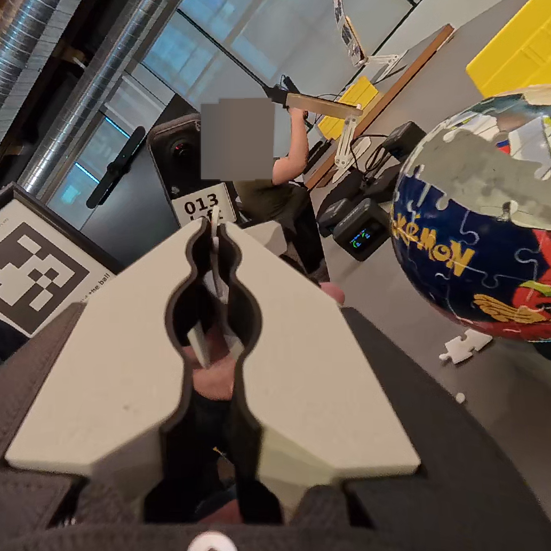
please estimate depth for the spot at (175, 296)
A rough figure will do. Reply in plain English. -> Roughly 4 inches.
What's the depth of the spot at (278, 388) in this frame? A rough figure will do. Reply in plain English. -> I'd estimate 3 inches.
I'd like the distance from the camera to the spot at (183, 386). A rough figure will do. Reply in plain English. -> It's about 3 inches away.
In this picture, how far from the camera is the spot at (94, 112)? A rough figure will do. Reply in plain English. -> Its depth is about 174 inches.
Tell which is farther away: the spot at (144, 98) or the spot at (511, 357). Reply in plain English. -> The spot at (144, 98) is more distant.
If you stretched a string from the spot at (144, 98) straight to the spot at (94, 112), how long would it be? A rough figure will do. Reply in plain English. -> Approximately 23 inches.
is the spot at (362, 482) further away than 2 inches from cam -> yes
